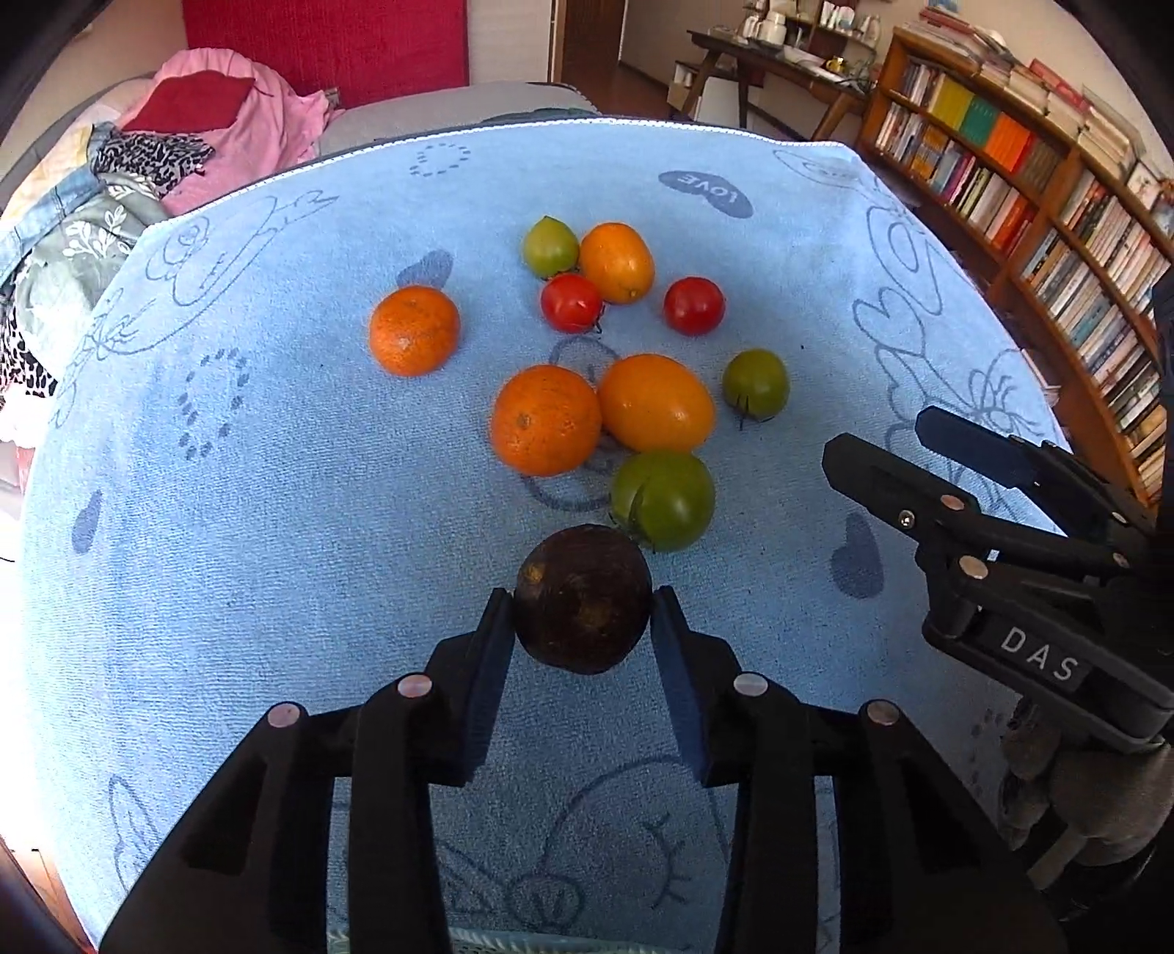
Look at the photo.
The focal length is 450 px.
Q1. Teleop here, how wide is the big green tomato so I can set the jaws in cm? No need to be exact.
A1. around 3 centimetres

Q2. Which is closer to where the photo was taken from, the dark brown round fruit or the blue patterned towel?
A2. the dark brown round fruit

Q3. Depth estimate for the big green tomato, please. Measure in cm. No need to be exact.
A3. around 14 centimetres

